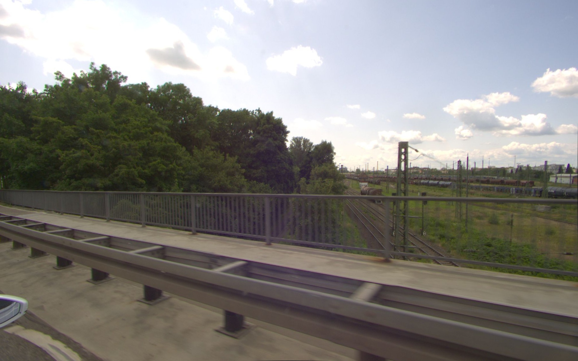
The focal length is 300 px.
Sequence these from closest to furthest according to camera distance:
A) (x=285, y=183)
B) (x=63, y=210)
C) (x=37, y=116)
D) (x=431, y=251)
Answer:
(x=63, y=210) → (x=37, y=116) → (x=431, y=251) → (x=285, y=183)

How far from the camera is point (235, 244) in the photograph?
3330cm

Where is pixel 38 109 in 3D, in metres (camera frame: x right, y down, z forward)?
(-22.79, -6.68, 26.89)

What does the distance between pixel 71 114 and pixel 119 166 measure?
10.1m

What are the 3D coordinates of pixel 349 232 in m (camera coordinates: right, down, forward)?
(9.59, 7.11, 46.86)

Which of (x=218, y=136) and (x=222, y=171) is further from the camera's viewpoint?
(x=218, y=136)

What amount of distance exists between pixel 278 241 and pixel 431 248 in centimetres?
2095

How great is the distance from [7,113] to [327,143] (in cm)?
5590

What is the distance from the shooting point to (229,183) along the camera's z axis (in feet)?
105

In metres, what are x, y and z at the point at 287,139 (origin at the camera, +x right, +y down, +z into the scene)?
(-0.39, -8.86, 58.84)

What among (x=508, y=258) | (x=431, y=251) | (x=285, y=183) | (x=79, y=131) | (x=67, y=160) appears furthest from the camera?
(x=285, y=183)

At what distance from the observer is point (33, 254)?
5.63 metres

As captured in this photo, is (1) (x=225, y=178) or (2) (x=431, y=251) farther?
(2) (x=431, y=251)

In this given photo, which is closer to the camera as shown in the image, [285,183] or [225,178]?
[225,178]

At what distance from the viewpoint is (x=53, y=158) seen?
77.4 ft

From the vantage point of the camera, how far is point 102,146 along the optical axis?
76.4 feet

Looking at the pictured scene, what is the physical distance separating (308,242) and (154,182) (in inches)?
523

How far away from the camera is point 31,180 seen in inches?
841

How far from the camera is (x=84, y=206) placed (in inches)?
445

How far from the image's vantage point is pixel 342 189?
39727 mm

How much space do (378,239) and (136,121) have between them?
35116mm

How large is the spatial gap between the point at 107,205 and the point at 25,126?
20799mm

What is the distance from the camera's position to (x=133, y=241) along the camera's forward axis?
6.71 metres
